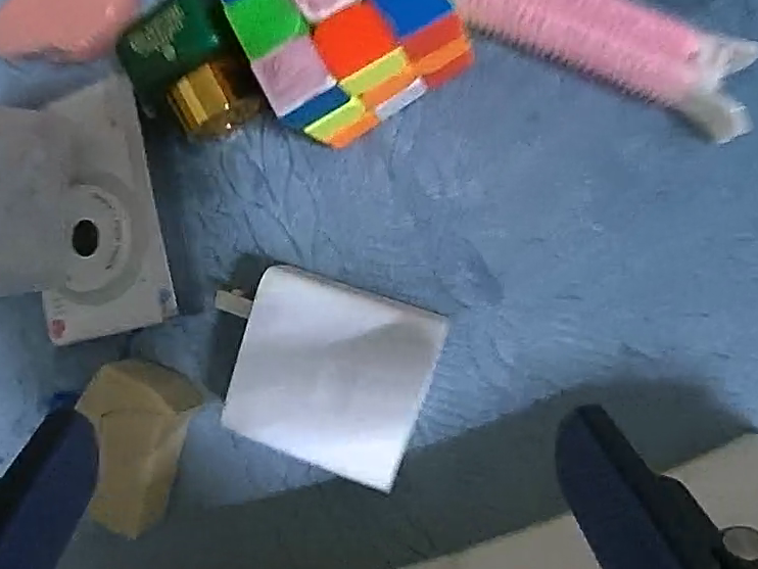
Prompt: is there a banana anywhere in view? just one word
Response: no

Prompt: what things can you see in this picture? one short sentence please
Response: there's a colourful puzzle cube, a green bottle with a gold cap, a white square item, a tan block, a white boxy item with a round black hole, and some pink items on a blue surface.

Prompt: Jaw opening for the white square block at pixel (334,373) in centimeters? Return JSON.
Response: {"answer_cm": 5.5}

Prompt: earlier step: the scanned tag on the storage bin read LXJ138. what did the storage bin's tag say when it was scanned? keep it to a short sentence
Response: the storage bin's tag read LXJ138.

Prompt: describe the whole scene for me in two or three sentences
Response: a mix of small objects is spread out on a blue, wrinkly-looking surface, with most of them towards the left and top of the view. a flat white square piece sits near the middle, and the right side is mostly open. dark gripper fingers poke in at the bottom corners.

